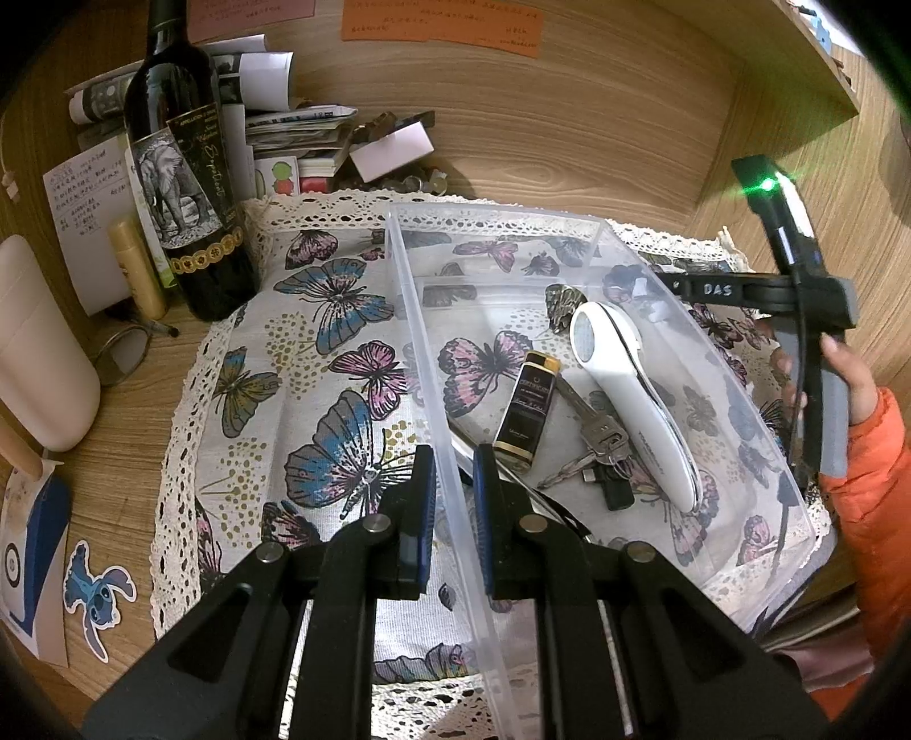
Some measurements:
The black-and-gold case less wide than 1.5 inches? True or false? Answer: true
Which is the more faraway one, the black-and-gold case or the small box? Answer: Probably the small box.
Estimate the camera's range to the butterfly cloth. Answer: The depth is 8.0 inches.
